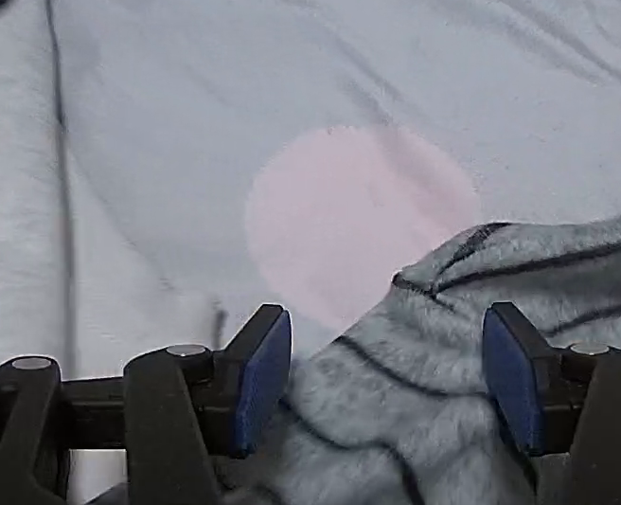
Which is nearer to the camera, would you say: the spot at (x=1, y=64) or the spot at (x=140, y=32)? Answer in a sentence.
When the spot at (x=1, y=64) and the spot at (x=140, y=32) are compared by distance to the camera, the closer is the spot at (x=1, y=64).

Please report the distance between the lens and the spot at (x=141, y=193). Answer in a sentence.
The spot at (x=141, y=193) sits 0.210 metres from the camera.

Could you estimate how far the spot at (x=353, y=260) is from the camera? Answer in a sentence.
The z-distance from the camera to the spot at (x=353, y=260) is 0.193 metres.

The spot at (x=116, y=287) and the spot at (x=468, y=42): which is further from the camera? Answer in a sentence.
Seen from the camera, of the spot at (x=116, y=287) and the spot at (x=468, y=42) the further one is the spot at (x=468, y=42).

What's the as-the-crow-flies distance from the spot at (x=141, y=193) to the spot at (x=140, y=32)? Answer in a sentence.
The real-world distance between the spot at (x=141, y=193) and the spot at (x=140, y=32) is approximately 0.069 metres.

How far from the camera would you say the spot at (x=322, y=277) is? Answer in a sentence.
The spot at (x=322, y=277) appears at a camera distance of 0.192 metres.

